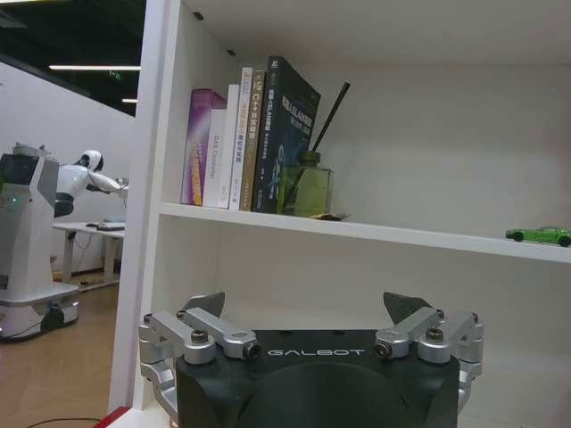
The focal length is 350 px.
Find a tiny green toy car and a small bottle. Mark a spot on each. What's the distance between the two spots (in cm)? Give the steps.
Tiny green toy car: pixel (550, 234), depth ≈ 43.6 cm
Small bottle: pixel (306, 183), depth ≈ 61.6 cm
Gap in the image plane ≈ 30.6 cm
Depth gap = 61.6 - 43.6 = 18.0 cm
Total distance = √(gap in the image plane² + depth gap²) = √(30.6² + 18.0²) = 35.5 cm
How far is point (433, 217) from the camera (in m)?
0.676
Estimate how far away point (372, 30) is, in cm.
58.0
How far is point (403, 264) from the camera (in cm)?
69.2
